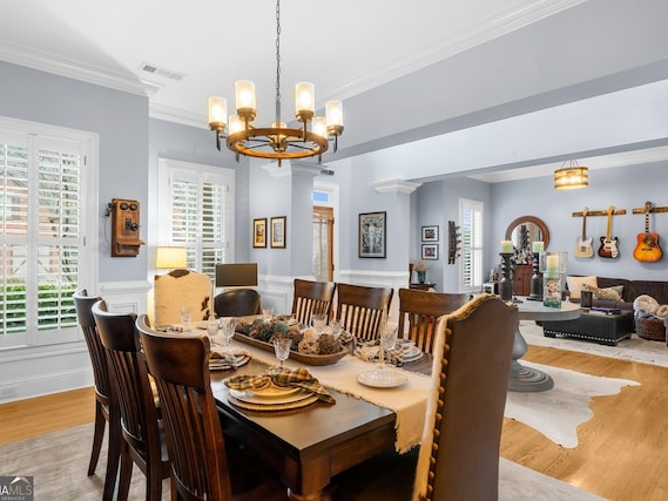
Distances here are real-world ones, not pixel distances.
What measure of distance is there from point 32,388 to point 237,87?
3025 millimetres

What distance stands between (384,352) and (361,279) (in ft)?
16.2

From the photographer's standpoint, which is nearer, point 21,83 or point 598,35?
point 598,35

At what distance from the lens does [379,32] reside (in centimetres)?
300

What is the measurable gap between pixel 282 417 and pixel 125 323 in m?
0.63

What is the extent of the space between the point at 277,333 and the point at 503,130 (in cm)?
412

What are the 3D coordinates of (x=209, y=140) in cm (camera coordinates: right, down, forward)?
(-152, -134, 508)

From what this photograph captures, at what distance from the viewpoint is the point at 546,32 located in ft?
8.79

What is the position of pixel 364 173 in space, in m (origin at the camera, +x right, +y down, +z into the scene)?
(0.49, -1.25, 6.75)

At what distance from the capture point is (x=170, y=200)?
4.78 meters

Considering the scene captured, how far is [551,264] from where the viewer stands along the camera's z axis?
3.89 m

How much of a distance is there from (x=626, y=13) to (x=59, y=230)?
4.34m

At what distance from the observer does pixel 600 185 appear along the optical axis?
7259 mm

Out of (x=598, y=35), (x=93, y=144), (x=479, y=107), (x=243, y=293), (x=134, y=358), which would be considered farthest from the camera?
(x=243, y=293)

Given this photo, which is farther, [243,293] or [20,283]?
[243,293]

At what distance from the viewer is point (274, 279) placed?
5181mm

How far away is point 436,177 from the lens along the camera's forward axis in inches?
231

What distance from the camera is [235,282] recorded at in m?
4.75

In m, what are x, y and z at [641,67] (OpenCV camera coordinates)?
(1.72, -1.03, 2.33)

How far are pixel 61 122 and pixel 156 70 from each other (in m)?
0.91

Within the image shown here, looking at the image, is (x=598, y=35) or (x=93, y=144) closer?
(x=598, y=35)

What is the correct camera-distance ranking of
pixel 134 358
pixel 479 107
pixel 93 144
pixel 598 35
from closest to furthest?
pixel 134 358, pixel 598 35, pixel 479 107, pixel 93 144

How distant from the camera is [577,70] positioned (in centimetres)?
255
